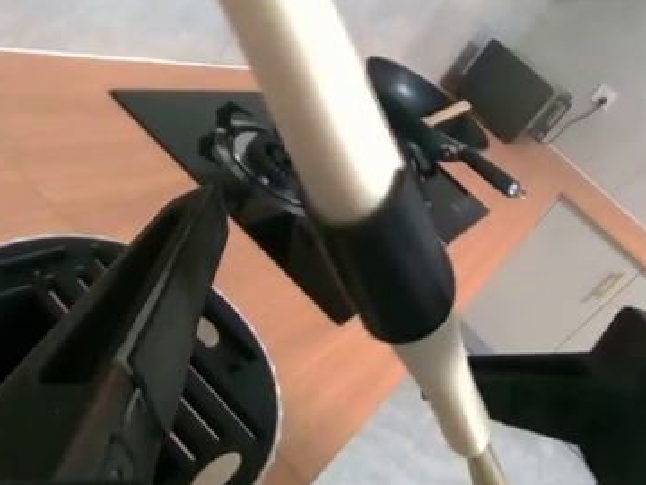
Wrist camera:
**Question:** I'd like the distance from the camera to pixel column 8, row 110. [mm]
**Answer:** approximately 669 mm

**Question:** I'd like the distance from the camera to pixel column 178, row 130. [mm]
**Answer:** approximately 836 mm

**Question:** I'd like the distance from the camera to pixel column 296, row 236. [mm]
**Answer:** approximately 813 mm

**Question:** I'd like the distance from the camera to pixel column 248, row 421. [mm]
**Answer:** approximately 263 mm

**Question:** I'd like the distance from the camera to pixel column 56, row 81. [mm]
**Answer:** approximately 769 mm

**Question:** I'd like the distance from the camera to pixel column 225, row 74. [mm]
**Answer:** approximately 1073 mm

